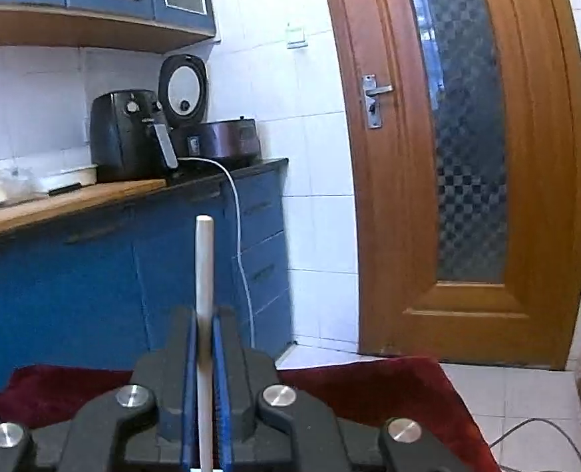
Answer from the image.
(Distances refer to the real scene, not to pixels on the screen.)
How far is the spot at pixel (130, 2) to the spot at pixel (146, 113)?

380 mm.

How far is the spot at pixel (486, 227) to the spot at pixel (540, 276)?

269 mm.

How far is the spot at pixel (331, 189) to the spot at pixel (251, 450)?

1447 mm.

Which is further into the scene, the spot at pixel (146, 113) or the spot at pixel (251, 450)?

The spot at pixel (146, 113).

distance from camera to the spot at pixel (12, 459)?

52 mm.

